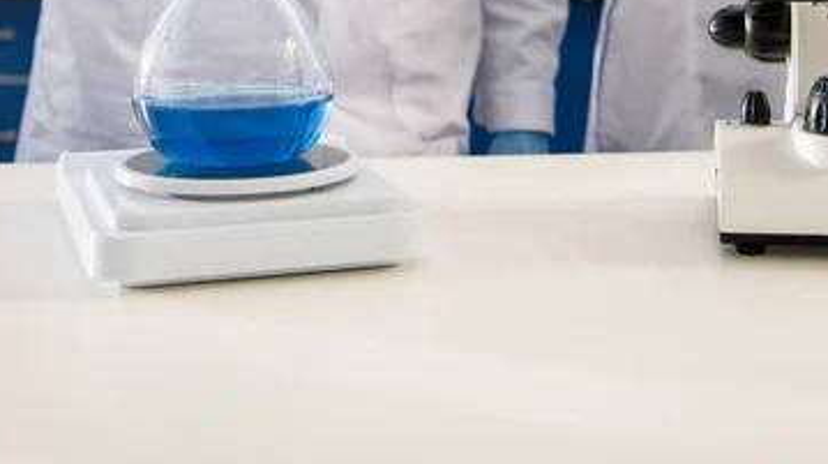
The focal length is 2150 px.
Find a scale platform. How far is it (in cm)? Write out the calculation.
Position in the image: (231, 220)
Edge pixels: (65, 215), (416, 220)
Size in pixels = √((416 - 65)² + (220 - 215)²) = 351 px
Actual size ≈ 19.0 cm
Distance = focal length · actual size / size in pixels = 2150 · 19.0 / 351 = 116.4 cm
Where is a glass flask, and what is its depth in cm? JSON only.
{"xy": [231, 49], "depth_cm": 125.0}
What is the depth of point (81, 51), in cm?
180.6
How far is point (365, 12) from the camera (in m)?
1.817
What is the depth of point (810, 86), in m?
1.243
